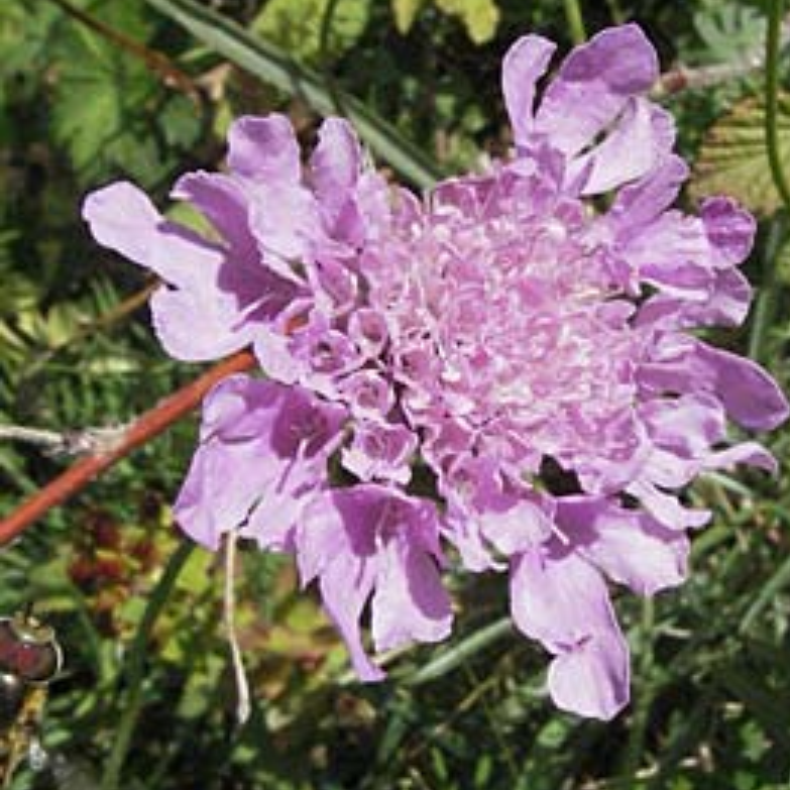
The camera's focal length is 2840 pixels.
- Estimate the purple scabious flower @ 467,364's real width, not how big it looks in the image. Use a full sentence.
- In reality, the purple scabious flower @ 467,364 is 3.6 cm wide.
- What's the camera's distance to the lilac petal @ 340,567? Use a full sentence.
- From the viewpoint of this photo, the lilac petal @ 340,567 is 14.0 cm away.
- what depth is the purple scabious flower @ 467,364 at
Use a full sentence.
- The camera sees the purple scabious flower @ 467,364 at a depth of 14.2 cm.
